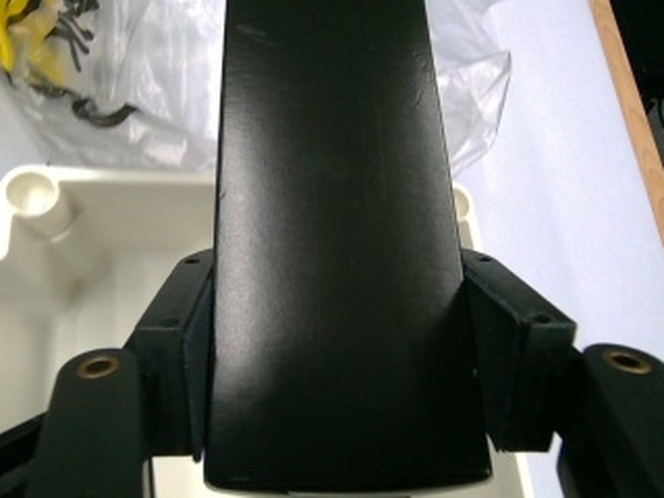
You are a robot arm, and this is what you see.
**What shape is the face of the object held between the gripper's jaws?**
It is a long rectangle.

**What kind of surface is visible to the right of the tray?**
It is a smooth, pale bluish-white surface with a wood-coloured edge.

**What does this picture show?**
A robot gripper holds a plain black box-like object above a cream-white tray, with clear plastic holding yellow and black items behind it.

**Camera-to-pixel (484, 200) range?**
Approximately 325 millimetres

